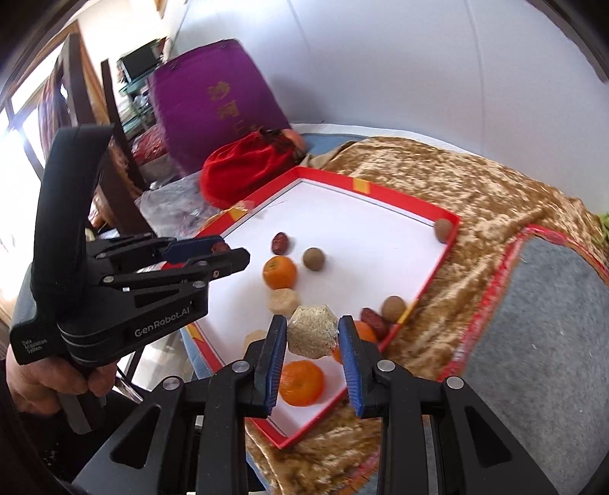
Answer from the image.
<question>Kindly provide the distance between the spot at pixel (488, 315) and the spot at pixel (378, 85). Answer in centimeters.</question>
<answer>45</answer>
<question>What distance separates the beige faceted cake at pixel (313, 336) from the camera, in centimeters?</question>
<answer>11</answer>
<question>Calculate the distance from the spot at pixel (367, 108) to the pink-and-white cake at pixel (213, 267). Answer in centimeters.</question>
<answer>Not in the image.</answer>
